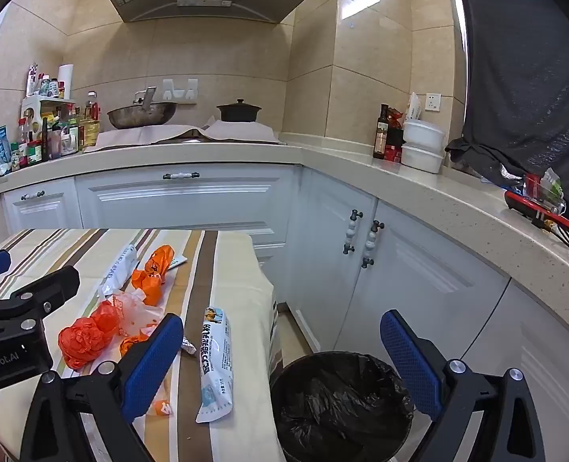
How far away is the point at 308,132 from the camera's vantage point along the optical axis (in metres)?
1.031

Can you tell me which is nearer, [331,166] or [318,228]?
[331,166]

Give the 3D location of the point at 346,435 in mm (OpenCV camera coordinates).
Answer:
(121, 381, 330)

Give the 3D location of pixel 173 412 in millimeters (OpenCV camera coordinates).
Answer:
(-101, 162, 159)

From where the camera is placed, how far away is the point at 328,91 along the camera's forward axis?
2.777 ft

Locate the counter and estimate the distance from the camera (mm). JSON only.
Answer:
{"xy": [197, 155], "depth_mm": 700}

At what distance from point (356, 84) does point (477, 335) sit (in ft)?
3.172

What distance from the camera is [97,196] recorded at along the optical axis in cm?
63.0

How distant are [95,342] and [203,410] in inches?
5.12

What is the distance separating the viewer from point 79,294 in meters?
0.269

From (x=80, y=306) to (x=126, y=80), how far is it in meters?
1.227

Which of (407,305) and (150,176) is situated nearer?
(407,305)

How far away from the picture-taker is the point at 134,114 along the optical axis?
2.354 feet

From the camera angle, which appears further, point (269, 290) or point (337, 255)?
point (337, 255)

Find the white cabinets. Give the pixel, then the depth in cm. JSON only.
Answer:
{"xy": [416, 282], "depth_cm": 42.0}

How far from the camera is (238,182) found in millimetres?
804

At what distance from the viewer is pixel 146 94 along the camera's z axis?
0.584 metres

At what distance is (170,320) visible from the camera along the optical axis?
9.8cm

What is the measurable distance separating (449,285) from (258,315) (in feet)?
1.066
